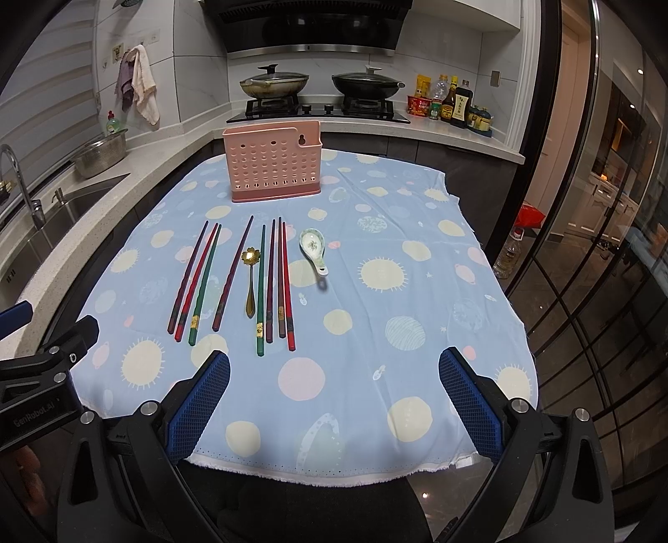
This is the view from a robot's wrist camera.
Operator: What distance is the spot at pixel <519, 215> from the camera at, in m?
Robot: 1.167 metres
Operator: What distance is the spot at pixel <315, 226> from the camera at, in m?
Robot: 0.425 metres
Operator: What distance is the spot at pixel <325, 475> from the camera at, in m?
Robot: 0.179 metres
